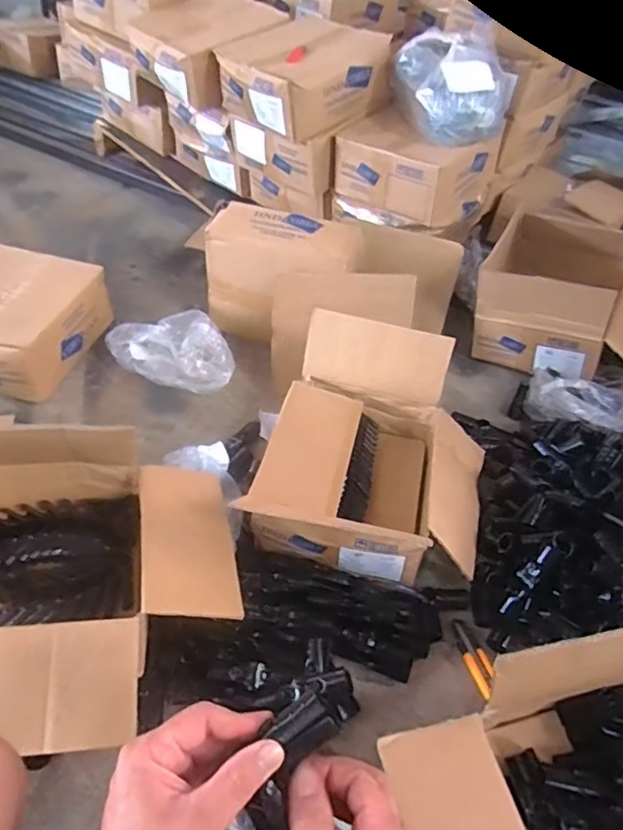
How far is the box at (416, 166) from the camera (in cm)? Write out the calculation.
Opposite edges: (335, 143), (492, 180)
Real size ≈ 38.0 cm
Size in the image = √((492 − 335)² + (180 − 143)²) = 161 px
Focal length ≈ 590 px
Depth = focal length × real size ÷ size in the image = 590 × 38.0 ÷ 161 = 139.3 cm
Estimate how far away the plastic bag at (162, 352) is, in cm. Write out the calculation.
Opposite edges: (109, 351), (231, 351)
Real size ≈ 25.2 cm
Size in the image = 231 − 109 = 122 px
Depth = focal length × real size ÷ size in the image = 590 × 25.2 ÷ 122 = 121.9 cm
